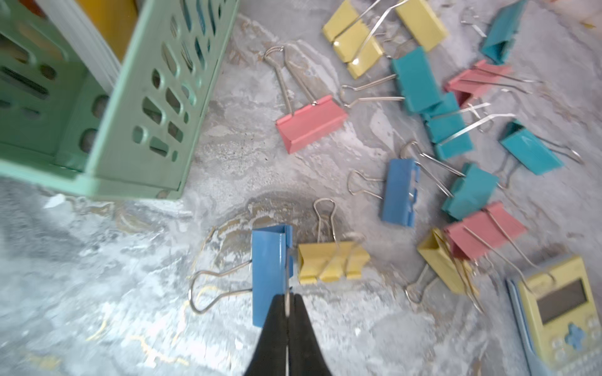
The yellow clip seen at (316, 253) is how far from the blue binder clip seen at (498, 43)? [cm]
26.7 cm or so.
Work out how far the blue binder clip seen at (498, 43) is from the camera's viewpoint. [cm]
Depth: 21.1 cm.
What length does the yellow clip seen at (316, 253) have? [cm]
About 5.5 cm, I think.
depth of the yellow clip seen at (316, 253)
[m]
The yellow clip seen at (316, 253) sits about 0.157 m away.
